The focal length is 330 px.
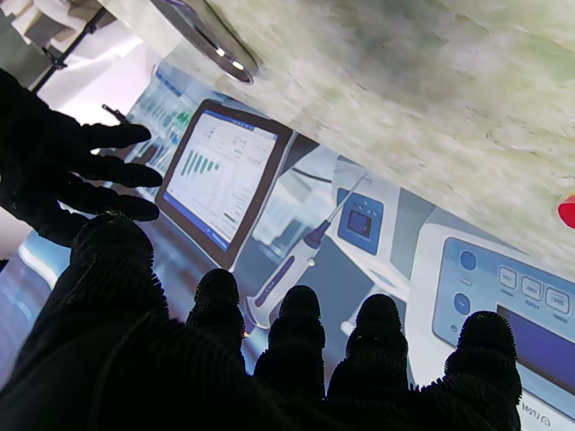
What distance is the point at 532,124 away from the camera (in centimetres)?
21.6

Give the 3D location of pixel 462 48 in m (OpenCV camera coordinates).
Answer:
(0.104, -0.100, 0.195)

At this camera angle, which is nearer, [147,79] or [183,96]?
[183,96]

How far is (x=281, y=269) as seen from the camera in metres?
0.661

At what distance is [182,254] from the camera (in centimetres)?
79.7

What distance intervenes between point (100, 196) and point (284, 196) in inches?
20.00

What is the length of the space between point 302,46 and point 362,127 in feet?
0.449

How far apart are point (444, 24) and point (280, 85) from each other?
0.318 metres

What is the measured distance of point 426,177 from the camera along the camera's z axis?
44.1 centimetres

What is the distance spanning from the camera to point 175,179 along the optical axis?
90.3 cm

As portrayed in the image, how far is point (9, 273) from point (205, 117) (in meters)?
0.797

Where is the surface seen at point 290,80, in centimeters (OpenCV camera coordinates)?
(0.4, -17.7, 42.8)

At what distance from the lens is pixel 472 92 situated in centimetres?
22.6

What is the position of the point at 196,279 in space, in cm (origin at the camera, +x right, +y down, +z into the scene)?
(-21.0, 14.6, 75.1)

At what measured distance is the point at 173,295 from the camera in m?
0.764

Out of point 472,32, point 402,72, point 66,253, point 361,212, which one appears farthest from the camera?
point 66,253

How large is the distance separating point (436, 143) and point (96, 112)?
1394 mm

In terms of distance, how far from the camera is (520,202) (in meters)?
0.330

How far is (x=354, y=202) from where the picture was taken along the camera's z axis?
647 mm

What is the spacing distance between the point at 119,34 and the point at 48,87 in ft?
1.058

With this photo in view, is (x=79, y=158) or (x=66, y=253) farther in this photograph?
(x=66, y=253)

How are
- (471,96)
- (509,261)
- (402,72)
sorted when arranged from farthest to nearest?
(509,261) > (402,72) > (471,96)

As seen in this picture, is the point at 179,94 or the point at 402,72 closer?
the point at 402,72
